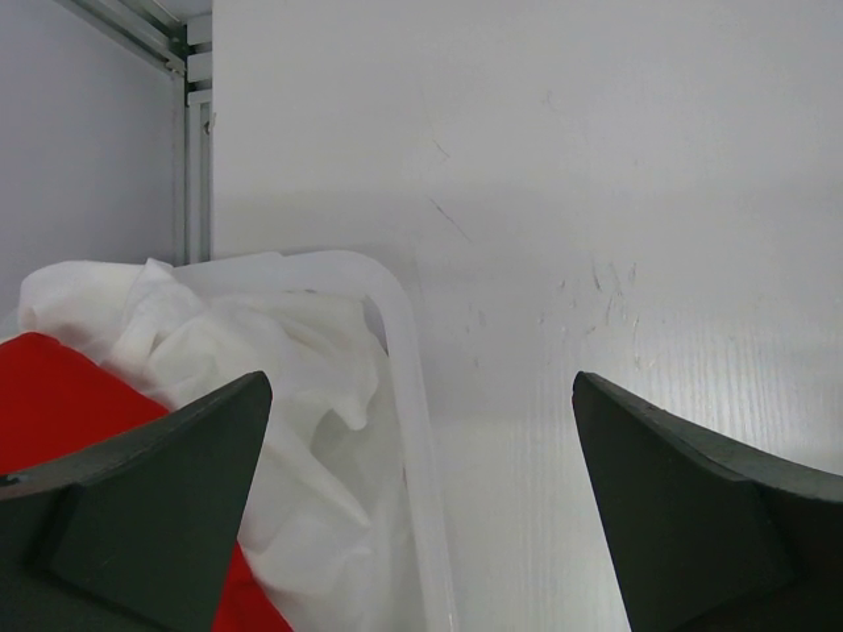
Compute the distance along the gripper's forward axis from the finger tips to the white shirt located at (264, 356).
4.9 cm in the pointing direction.
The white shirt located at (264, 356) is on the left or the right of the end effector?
Left, no doubt.
